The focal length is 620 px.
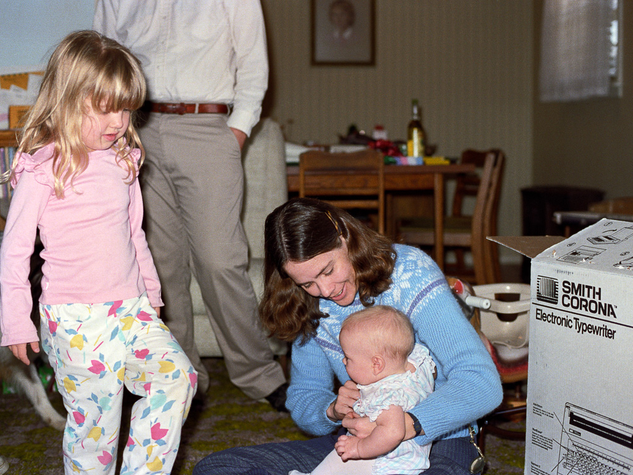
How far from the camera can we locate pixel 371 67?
17.4 feet

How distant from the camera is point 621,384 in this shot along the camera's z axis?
108 centimetres

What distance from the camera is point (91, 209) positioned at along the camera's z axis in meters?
1.27

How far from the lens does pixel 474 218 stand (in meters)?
3.44

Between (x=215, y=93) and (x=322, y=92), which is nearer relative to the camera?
(x=215, y=93)

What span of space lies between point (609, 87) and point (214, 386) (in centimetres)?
327

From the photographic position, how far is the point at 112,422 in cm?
128

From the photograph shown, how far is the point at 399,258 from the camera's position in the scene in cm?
127

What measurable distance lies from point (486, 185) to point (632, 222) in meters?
2.24

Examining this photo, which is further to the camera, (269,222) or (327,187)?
(327,187)

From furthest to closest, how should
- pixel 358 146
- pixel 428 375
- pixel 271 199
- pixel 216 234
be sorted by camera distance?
pixel 358 146
pixel 271 199
pixel 216 234
pixel 428 375

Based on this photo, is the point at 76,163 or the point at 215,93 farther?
the point at 215,93

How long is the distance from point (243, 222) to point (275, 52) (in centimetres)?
305

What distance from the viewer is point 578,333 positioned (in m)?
1.16

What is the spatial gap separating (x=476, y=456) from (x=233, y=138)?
1.15 metres

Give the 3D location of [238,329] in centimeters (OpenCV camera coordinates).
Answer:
(-25, 29, 197)

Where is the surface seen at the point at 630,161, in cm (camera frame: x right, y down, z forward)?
(197, -48, 396)

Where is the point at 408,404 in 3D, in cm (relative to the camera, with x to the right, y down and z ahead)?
(17, 30, 114)

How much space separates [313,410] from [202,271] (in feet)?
2.48

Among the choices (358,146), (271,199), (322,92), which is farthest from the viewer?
(322,92)

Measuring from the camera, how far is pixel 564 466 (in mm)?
1200

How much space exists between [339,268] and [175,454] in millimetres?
498

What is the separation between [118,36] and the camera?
1904 mm
